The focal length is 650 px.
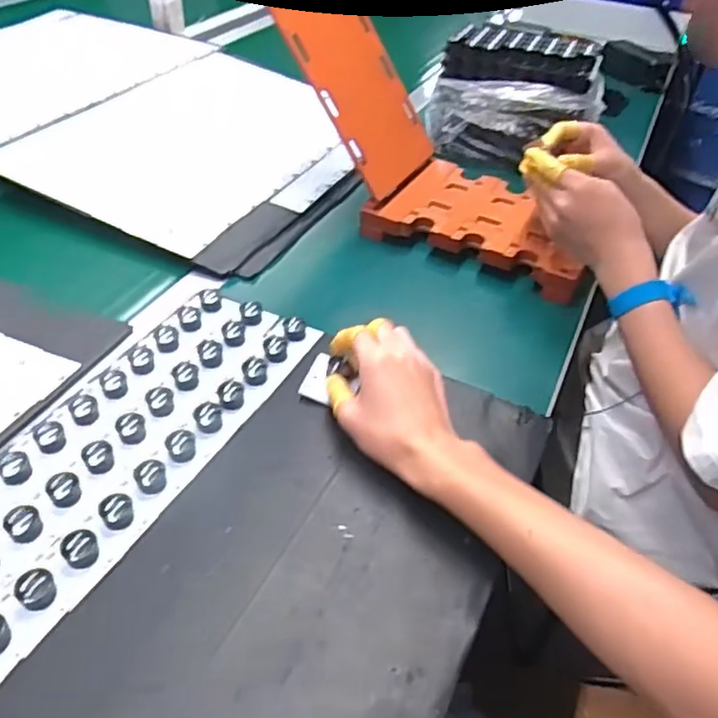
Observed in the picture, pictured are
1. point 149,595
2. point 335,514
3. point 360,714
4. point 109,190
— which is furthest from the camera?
point 109,190

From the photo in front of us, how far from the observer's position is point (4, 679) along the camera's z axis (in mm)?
373

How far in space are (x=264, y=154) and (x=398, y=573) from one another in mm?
623

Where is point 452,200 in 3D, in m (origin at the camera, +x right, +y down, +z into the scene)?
(0.110, -0.185, 0.763)

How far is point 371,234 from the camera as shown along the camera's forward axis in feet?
2.420

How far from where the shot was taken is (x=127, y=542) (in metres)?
0.442

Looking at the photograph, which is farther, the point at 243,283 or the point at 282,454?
the point at 243,283

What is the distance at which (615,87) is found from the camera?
3.818 ft

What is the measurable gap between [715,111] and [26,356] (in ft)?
5.467

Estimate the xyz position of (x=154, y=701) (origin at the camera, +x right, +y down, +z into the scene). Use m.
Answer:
(-0.116, 0.194, 0.368)

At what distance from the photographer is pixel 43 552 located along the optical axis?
1.403 feet

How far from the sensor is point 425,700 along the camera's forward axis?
38.1 cm

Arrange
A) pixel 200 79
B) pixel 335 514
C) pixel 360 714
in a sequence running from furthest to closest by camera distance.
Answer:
pixel 200 79
pixel 335 514
pixel 360 714

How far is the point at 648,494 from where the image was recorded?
67.0 cm

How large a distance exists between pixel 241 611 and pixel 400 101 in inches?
24.64

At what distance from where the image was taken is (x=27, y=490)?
1.551 feet

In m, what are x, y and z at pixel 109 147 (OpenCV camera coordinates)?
(-0.319, -0.271, 0.833)

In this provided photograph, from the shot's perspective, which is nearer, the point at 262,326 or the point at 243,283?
the point at 262,326

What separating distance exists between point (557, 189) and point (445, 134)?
29.7 centimetres

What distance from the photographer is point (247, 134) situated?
0.905m

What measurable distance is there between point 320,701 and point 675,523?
454 mm

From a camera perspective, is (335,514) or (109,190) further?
(109,190)

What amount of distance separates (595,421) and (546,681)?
426mm
